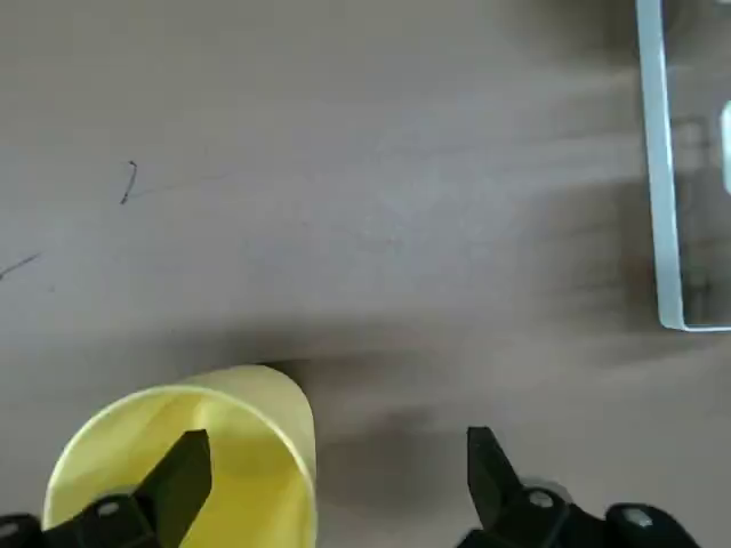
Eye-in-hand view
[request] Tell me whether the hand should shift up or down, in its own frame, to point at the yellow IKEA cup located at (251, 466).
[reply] Down
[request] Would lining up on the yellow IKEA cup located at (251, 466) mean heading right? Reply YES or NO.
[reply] NO
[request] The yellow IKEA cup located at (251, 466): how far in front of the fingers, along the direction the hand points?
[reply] About 3.9 cm
